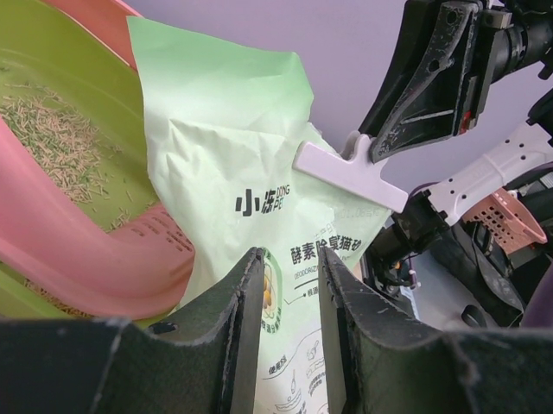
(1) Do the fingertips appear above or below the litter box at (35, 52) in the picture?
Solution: below
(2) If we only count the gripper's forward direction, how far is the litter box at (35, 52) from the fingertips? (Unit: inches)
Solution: 12.9
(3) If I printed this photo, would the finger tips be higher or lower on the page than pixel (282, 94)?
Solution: lower
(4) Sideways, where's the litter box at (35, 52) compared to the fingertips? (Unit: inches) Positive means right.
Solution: -11.6
